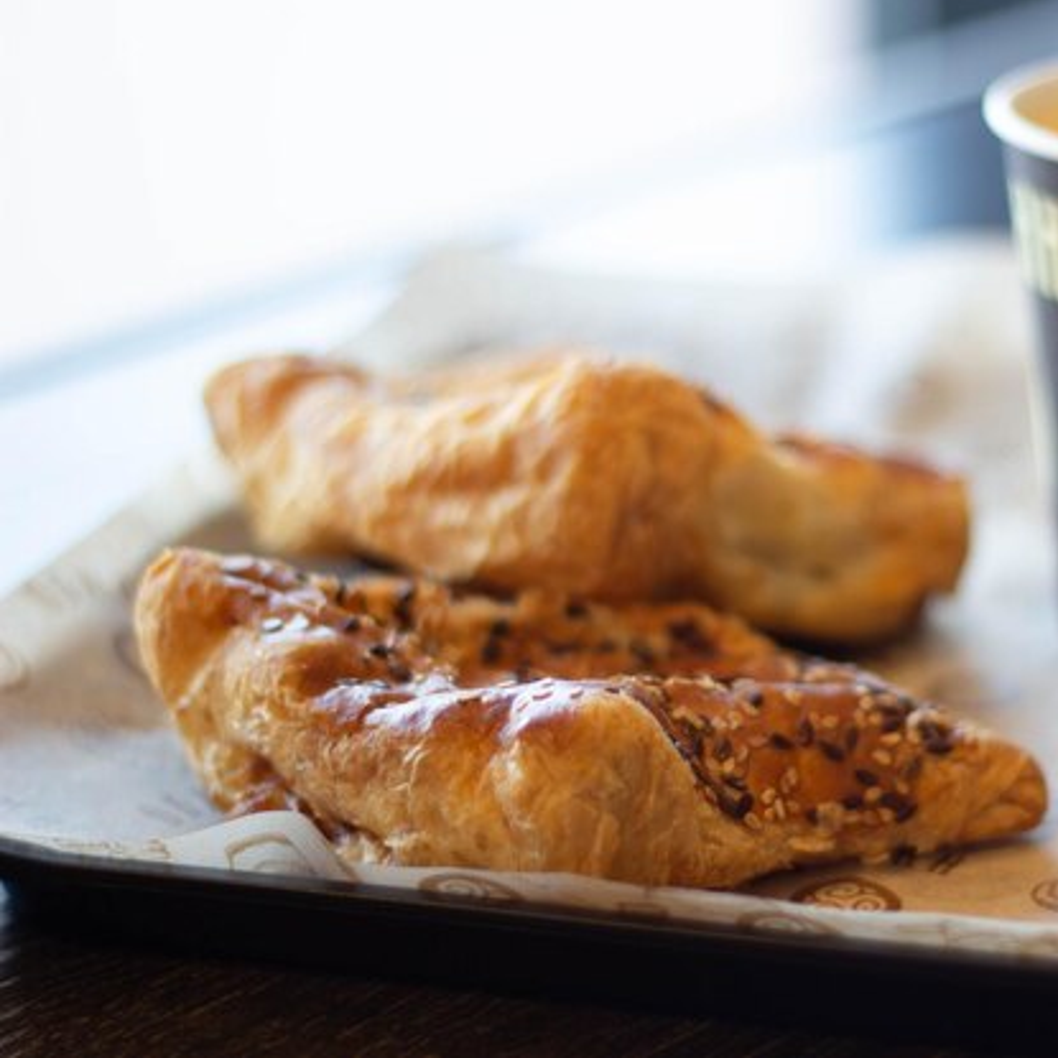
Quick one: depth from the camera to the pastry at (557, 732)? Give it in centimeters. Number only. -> 42.6
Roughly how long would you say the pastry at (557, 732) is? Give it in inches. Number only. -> 5.4
